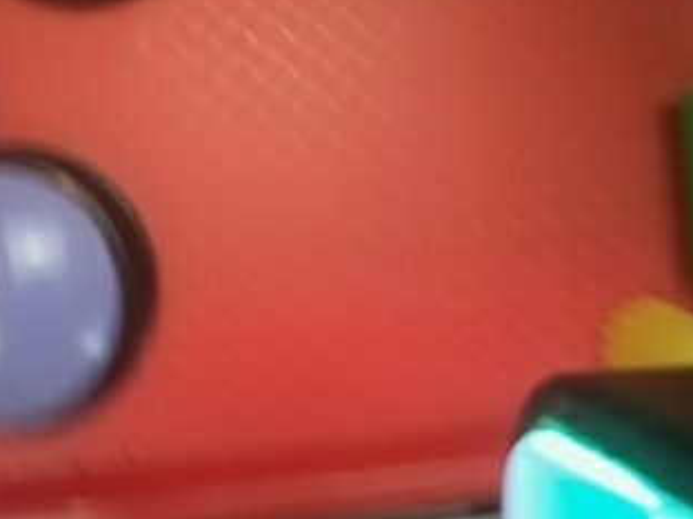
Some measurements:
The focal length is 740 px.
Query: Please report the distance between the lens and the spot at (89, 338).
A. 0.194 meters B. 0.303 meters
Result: A. 0.194 meters
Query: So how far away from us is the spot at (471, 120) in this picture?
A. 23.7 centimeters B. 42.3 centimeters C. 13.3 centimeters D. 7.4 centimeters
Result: A. 23.7 centimeters
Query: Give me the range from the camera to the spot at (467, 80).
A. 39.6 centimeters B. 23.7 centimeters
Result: B. 23.7 centimeters
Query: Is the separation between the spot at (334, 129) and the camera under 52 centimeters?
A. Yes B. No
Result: A. Yes
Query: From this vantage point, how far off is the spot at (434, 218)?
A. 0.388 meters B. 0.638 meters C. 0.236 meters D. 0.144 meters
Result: C. 0.236 meters
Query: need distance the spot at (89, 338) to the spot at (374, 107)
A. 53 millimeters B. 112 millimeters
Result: B. 112 millimeters
